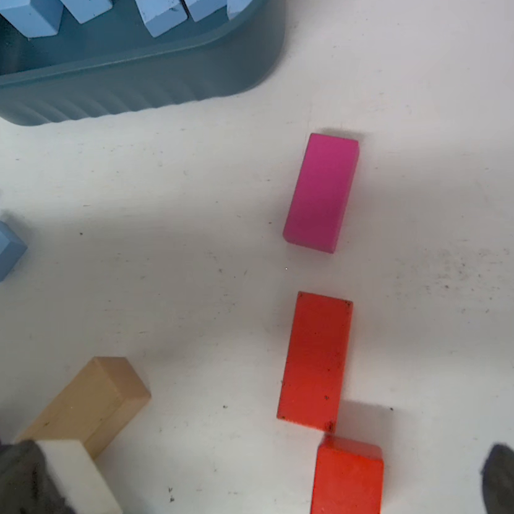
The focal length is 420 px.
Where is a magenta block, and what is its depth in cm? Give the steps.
Position in the image: (330, 157)
Edges: (307, 247), (336, 136)
Apparent size = sqrt((336 - 307)**2 + (247 - 136)**2) = 115 px
Physical size ~ 6.2 cm
Depth = focal length * physical size / apparent size = 420 * 6.2 / 115 = 22.6 cm
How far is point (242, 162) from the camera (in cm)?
26.4
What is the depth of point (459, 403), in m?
0.20
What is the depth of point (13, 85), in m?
0.24
